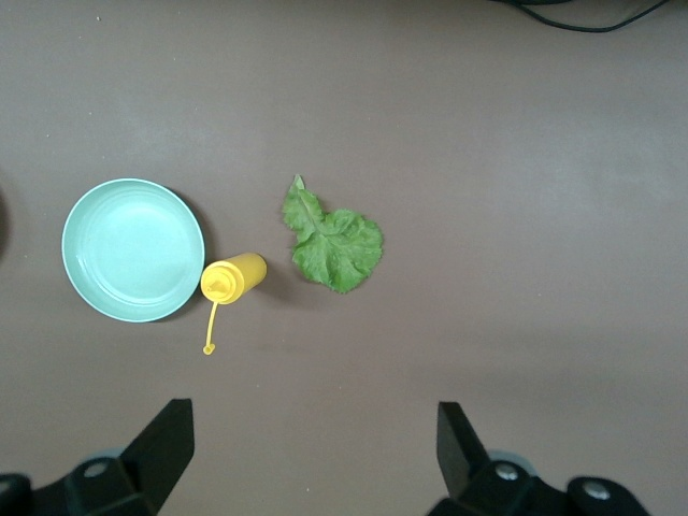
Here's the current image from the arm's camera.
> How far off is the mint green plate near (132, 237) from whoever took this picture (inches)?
23.0 in.
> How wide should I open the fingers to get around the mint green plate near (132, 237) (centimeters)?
19.6 cm.
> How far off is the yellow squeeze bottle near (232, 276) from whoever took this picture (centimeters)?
44.1 cm.
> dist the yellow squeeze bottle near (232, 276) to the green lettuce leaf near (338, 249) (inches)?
6.9 in.
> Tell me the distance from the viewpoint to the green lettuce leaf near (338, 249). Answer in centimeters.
57.4 cm.
